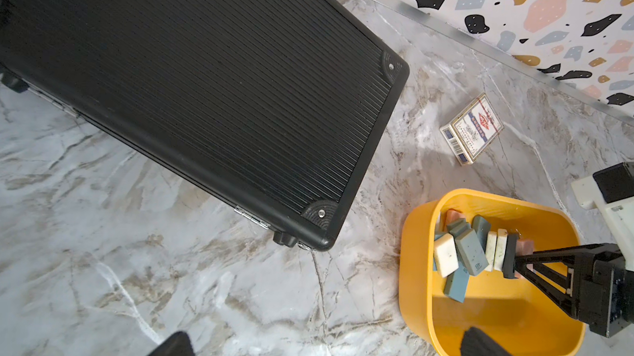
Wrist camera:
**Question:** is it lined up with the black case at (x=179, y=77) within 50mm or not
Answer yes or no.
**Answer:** No.

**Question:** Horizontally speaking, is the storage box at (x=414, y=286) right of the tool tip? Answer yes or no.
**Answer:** Yes.

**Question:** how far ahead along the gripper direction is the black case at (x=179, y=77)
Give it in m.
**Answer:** 0.153m.

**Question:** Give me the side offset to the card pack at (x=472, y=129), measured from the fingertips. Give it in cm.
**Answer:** 19.6cm to the right.

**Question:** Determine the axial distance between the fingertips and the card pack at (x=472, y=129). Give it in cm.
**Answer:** 29.7cm.

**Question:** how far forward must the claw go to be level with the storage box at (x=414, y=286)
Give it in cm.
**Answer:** 13.8cm.

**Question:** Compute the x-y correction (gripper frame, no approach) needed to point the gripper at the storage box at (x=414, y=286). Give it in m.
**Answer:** 0.087m to the right; 0.114m down.

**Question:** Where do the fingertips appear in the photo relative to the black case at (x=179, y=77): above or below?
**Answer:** Below.

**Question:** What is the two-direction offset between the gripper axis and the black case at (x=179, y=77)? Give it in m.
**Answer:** 0.110m to the left; 0.067m up.

